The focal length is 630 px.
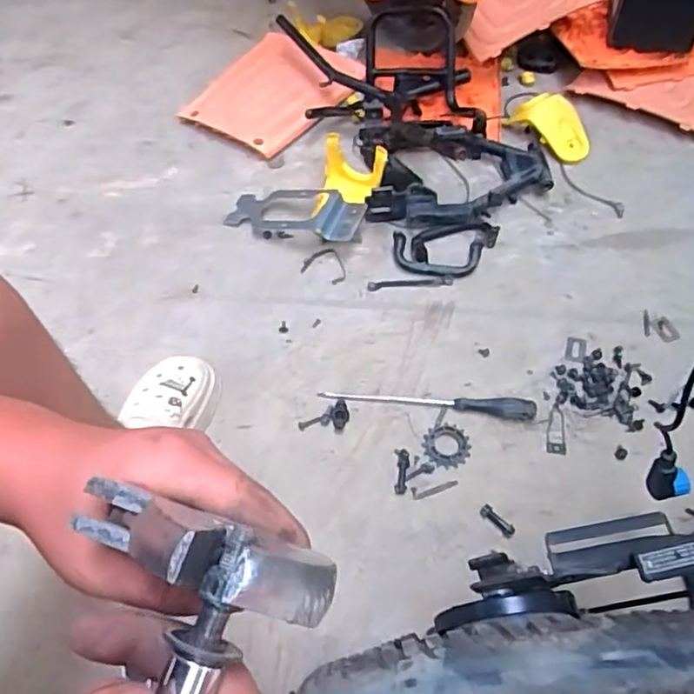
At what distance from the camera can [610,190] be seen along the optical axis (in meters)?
1.15

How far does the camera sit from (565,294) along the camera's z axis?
40.22 inches

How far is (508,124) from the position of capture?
122.7 centimetres

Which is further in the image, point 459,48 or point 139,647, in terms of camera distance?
point 459,48

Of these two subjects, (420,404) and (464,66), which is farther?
(464,66)

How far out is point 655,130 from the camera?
47.50 inches

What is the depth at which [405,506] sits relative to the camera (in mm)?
837

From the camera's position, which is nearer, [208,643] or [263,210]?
[208,643]

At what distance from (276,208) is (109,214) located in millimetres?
306

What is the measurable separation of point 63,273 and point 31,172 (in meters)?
0.28

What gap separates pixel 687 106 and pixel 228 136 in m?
0.90

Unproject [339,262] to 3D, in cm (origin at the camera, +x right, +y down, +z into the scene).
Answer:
(-1.3, -14.5, 107.5)

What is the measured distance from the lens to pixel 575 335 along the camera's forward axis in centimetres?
97.4

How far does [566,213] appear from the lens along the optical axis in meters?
1.12

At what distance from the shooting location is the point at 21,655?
2.494 feet

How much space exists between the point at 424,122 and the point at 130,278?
2.042 feet

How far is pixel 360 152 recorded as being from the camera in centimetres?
120.5

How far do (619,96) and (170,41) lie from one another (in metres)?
0.99

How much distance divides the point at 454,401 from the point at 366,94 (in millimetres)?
686

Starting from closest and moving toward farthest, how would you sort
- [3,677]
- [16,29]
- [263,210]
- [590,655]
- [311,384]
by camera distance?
[590,655]
[3,677]
[311,384]
[263,210]
[16,29]

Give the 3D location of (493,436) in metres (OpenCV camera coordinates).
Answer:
(0.206, 0.125, 0.884)

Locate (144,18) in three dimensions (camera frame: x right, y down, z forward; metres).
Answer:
(-0.478, -0.775, 1.483)

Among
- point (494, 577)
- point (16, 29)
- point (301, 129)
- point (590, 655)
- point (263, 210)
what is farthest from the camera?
point (16, 29)
